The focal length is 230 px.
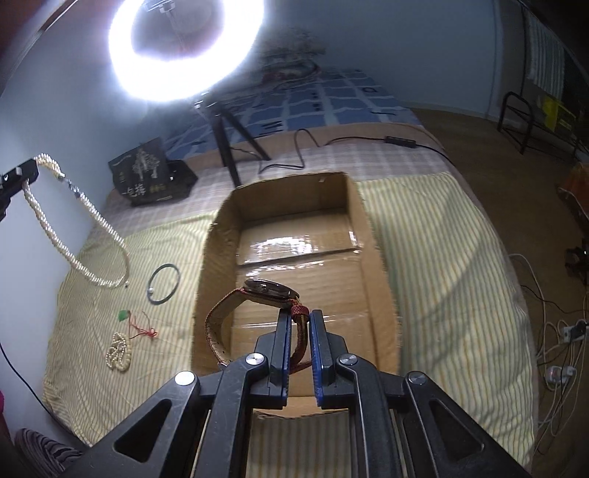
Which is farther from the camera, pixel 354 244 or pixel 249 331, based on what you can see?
pixel 354 244

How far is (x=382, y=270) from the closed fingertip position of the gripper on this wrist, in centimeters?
10.1

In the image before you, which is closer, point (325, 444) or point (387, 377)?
point (387, 377)

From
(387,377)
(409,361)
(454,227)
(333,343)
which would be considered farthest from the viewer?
(454,227)

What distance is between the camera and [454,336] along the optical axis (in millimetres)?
194

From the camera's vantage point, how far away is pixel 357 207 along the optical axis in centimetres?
25.7

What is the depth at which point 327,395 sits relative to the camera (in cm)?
6.2

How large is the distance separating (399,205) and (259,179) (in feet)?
0.851

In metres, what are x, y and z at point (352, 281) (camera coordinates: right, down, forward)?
(0.064, 0.030, 0.253)

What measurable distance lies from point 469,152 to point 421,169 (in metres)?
1.027

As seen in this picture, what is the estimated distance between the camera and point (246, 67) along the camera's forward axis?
773mm

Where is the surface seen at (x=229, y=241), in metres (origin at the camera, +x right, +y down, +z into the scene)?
(-0.089, -0.019, 0.291)

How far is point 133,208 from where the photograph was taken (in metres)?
0.481

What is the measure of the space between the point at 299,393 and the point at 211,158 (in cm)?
55.9

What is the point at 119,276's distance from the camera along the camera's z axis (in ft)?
1.145

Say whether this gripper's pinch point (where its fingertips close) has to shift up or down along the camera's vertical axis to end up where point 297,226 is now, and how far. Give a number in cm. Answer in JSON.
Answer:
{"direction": "up", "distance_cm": 7.6}

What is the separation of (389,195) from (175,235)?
1.213ft

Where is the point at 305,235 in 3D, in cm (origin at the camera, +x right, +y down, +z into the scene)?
(1.2, -2.6, 29.9)

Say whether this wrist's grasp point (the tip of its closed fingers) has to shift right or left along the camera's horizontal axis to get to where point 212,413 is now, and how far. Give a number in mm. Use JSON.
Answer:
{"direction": "left", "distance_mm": 24}

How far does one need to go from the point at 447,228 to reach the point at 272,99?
0.885 m

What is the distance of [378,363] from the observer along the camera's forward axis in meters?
0.193

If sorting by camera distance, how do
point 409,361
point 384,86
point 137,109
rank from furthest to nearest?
point 384,86 → point 137,109 → point 409,361

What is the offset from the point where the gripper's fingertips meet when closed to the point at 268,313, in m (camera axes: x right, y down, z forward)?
(-0.032, 0.028, 0.120)

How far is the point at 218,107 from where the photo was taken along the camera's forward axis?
0.324 m

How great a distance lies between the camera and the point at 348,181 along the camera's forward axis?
27.4 centimetres

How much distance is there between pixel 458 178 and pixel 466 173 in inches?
29.06

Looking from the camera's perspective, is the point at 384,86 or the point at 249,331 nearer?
the point at 249,331
